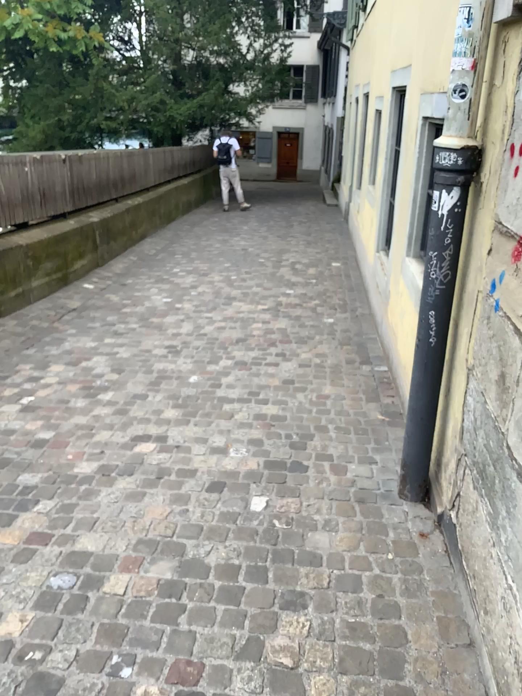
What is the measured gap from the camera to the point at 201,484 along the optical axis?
2.48 metres

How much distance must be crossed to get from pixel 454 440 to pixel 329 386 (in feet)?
4.50

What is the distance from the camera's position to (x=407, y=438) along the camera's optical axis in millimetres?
2494

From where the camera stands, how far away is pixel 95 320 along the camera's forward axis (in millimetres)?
4844

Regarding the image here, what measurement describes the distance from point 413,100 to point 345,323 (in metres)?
1.73

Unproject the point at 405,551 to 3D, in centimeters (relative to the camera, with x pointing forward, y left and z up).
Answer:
(208, -52, -75)

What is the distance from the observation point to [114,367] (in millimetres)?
3803

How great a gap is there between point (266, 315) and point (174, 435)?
2204 millimetres

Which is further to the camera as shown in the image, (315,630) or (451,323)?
(451,323)

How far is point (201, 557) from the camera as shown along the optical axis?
204 centimetres

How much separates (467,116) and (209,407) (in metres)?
1.99

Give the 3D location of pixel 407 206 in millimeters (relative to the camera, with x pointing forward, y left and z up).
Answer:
(3771, -956, 864)

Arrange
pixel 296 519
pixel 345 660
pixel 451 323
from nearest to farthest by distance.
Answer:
pixel 345 660 → pixel 451 323 → pixel 296 519

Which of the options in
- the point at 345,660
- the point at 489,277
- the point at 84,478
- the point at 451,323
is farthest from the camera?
the point at 84,478

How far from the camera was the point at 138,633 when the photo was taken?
67.9 inches

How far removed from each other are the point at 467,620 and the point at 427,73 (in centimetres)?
297

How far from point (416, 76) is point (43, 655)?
3593mm

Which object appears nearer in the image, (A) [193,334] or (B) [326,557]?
(B) [326,557]

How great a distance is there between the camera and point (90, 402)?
3.27 m

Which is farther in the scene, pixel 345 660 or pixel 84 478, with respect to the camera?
pixel 84 478

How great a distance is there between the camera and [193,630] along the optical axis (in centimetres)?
173

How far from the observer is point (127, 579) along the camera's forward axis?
1936 millimetres

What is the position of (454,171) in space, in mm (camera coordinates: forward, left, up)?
(1875, -624, 543)
